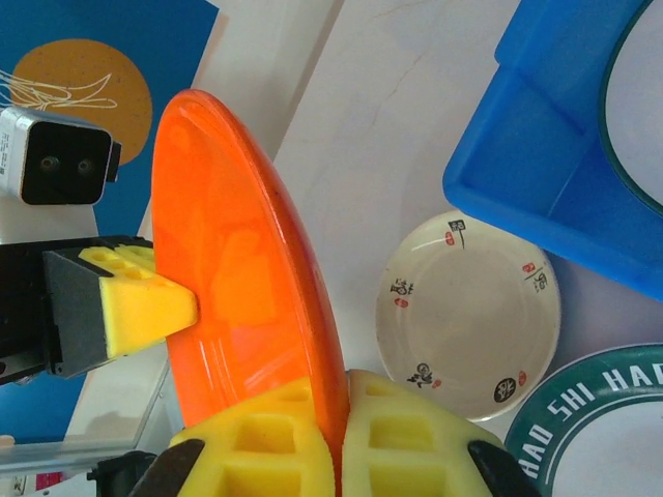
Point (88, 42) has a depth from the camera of 48.1 cm.
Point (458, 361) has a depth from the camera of 29.5 cm.
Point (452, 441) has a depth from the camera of 6.2 cm.
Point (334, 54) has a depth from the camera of 53.7 cm.
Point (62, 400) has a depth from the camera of 65.3 cm.
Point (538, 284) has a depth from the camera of 25.6 cm.
